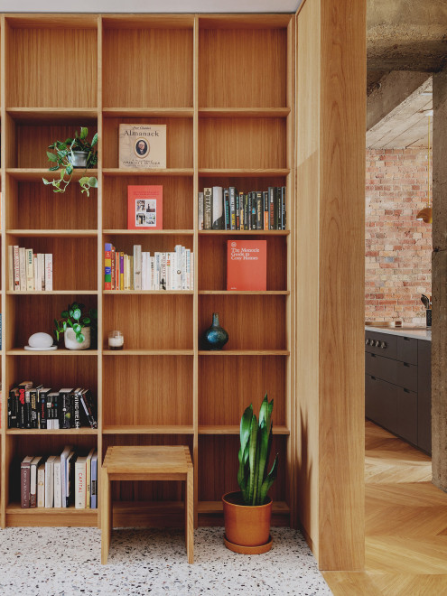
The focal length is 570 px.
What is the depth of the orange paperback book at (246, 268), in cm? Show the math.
Opposite edges: (246, 240), (246, 290)
Actual size ≈ 29.4 cm
Size in pixels = 290 − 240 = 50 px
Distance from the camera = focal length × actual size / size in pixels = 570 × 29.4 / 50 = 335.2 cm
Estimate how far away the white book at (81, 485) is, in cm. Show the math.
Opposite edges: (80, 456), (79, 508)
Actual size ≈ 29.6 cm
Size in pixels = √((80 − 79)² + (508 − 456)²) = 52 px
Distance from the camera = focal length × actual size / size in pixels = 570 × 29.6 / 52 = 324.5 cm
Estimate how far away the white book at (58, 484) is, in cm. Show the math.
Opposite edges: (57, 455), (57, 507)
Actual size ≈ 29.3 cm
Size in pixels = 507 − 455 = 52 px
Distance from the camera = focal length × actual size / size in pixels = 570 × 29.3 / 52 = 321.2 cm
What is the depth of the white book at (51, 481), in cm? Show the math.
Opposite edges: (51, 455), (47, 507)
Actual size ≈ 29.3 cm
Size in pixels = √((51 − 47)² + (507 − 455)²) = 52 px
Distance from the camera = focal length × actual size / size in pixels = 570 × 29.3 / 52 = 321.2 cm
